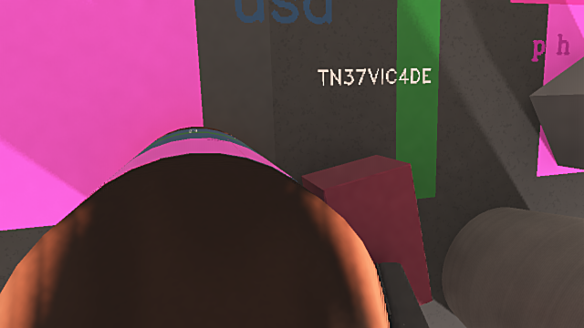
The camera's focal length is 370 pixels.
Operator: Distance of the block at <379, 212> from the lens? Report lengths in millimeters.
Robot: approx. 128 millimeters
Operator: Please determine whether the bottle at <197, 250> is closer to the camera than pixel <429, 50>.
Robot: yes
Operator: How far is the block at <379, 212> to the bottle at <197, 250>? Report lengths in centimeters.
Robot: approx. 10.4 centimeters
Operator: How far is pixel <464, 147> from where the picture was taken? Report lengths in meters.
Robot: approx. 0.163 meters
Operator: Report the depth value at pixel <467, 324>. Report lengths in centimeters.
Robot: approx. 15.7 centimeters
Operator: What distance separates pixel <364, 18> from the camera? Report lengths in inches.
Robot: approx. 5.6 inches
